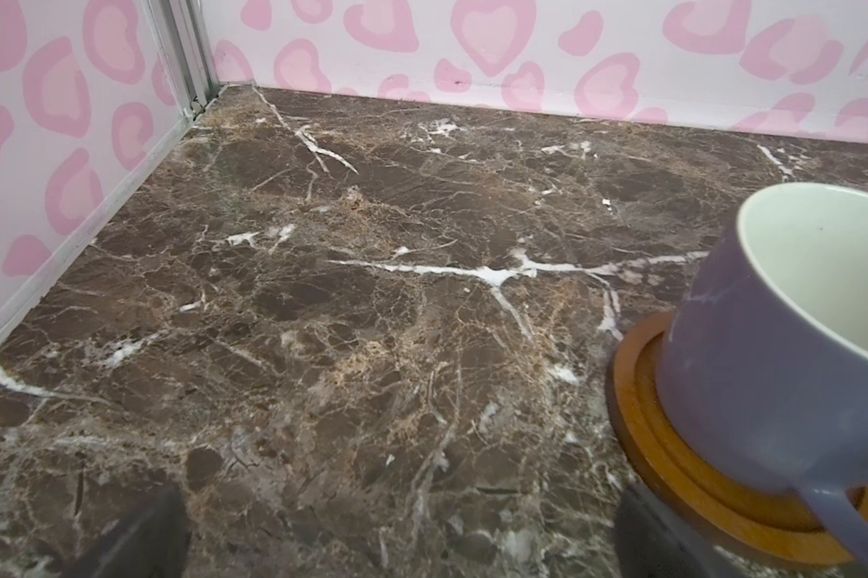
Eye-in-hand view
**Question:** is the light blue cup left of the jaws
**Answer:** no

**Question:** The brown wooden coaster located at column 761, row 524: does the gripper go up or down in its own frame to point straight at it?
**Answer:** down

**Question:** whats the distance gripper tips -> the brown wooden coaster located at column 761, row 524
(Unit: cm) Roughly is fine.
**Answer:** 17

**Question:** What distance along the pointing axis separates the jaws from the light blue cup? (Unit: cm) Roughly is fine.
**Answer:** 4

